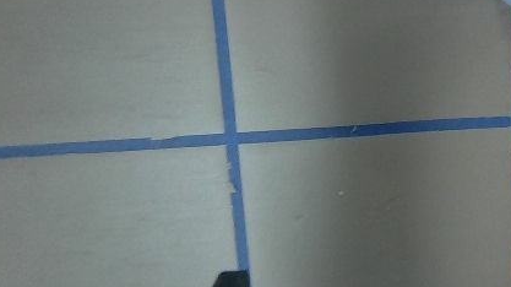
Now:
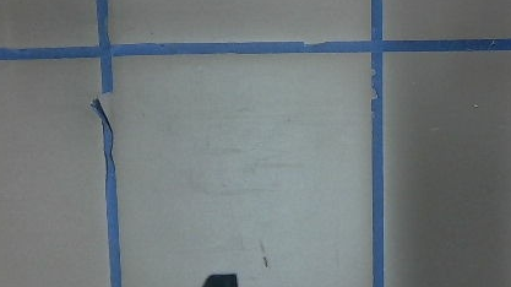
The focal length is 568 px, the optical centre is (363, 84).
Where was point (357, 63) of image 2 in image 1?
[211, 157]
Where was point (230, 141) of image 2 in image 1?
[82, 244]
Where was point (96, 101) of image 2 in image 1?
out of view
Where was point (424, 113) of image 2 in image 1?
[287, 203]
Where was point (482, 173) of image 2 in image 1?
[351, 259]
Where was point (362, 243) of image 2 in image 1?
out of view
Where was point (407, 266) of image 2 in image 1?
out of view
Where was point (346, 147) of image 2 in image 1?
[207, 243]
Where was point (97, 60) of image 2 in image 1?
out of view
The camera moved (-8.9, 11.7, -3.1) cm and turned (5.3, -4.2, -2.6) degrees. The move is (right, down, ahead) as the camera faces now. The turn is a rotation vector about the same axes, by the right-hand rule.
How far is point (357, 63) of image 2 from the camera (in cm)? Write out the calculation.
In image 1: (211, 157)
Lens distortion: small
Without the rotation = (211, 157) rotated by (-5.3, 4.2, 2.6) degrees = (249, 203)
Shift in y = 203 - 63 = 140 px
Pixels from centre = 203 - 84 = 119 px
Depth = (focal length * move down - pixels from centre * move ahead) / shift = (568 * 11.7 - 119 * (-3.1)) / 140 = (6645.6 - (-368.9)) / 140 = 7014.5 / 140 = 50.1 cm
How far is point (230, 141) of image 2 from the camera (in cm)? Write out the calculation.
In image 1: (82, 244)
Lens distortion: small
Without the rotation = (82, 244) rotated by (-5.3, 4.2, 2.6) degrees = (117, 284)
Shift in y = 284 - 141 = 143 px
Pixels from centre = 284 - 84 = 200 px
Depth = (focal length * move down - pixels from centre * move ahead) / shift = (568 * 11.7 - 200 * (-3.1)) / 143 = (6645.6 - (-620)) / 143 = 7265.6 / 143 = 50.8 cm
